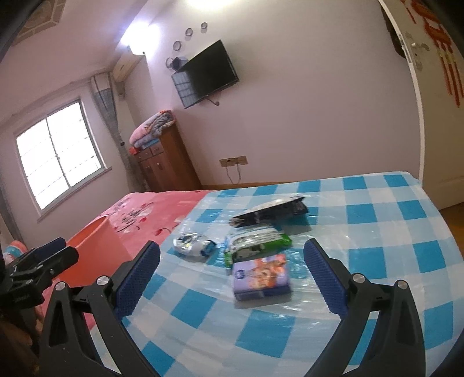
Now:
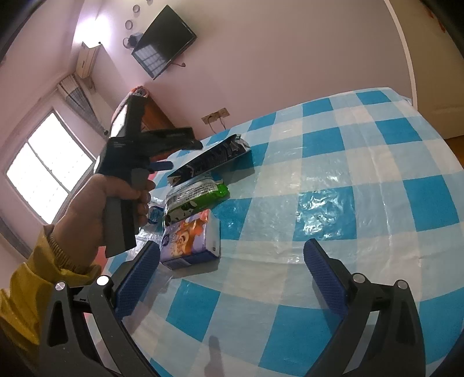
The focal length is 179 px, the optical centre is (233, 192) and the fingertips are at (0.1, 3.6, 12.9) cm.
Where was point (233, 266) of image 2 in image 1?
[305, 297]
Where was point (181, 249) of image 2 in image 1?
[263, 283]
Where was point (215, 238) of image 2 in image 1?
[288, 276]
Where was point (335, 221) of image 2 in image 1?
[372, 269]
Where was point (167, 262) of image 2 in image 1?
[242, 293]
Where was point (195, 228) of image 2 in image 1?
[275, 267]
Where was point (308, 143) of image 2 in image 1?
[350, 213]
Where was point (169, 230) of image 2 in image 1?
[242, 266]
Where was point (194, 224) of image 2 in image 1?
[273, 264]
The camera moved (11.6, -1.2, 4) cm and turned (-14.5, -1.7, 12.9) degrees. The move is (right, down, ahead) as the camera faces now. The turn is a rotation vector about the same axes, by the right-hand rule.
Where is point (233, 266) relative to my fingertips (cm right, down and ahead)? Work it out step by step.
Match in image 1: (305, 297)
Lens distortion: too large to triangulate
Depth by eye ≈ 16.2 cm
Right of the camera ≈ 0.0 cm
Down from the camera ≈ 7.1 cm
Offset = (right, down, depth) − fingertips = (0.0, 7.1, 16.2) − (0.1, 3.6, 12.9) = (-0.1, 3.5, 3.3) cm
Between the fingers? no
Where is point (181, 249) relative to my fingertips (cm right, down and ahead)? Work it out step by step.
Match in image 1: (263, 283)
Lens distortion: too large to triangulate
Depth by eye ≈ 17.7 cm
Right of the camera ≈ -5.5 cm
Down from the camera ≈ 6.1 cm
Offset = (right, down, depth) − fingertips = (-5.5, 6.1, 17.7) − (0.1, 3.6, 12.9) = (-5.6, 2.5, 4.8) cm
Between the fingers? no
